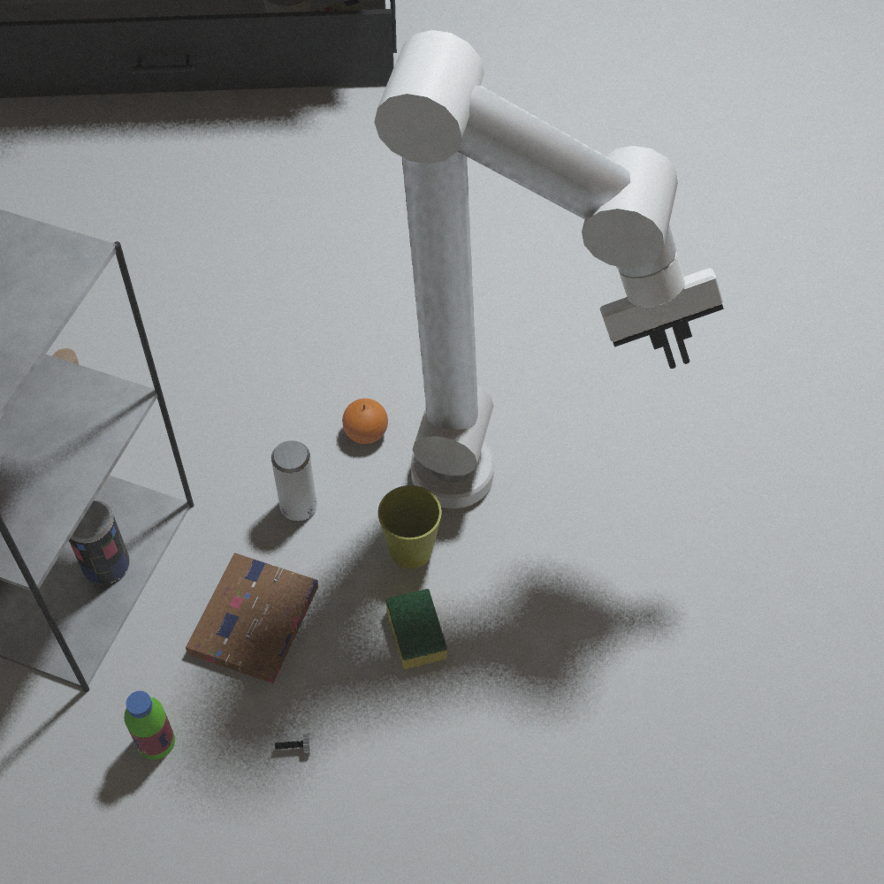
**what is distance between the bolt near (295, 744) and the can near (294, 480)
[m]**
~0.35 m

**What depth does the camera see the bottle near (148, 726) at? [m]**
Around 1.65 m.

**What's the z-distance of pixel (532, 743) from the camera? [m]**
Roughly 1.74 m.

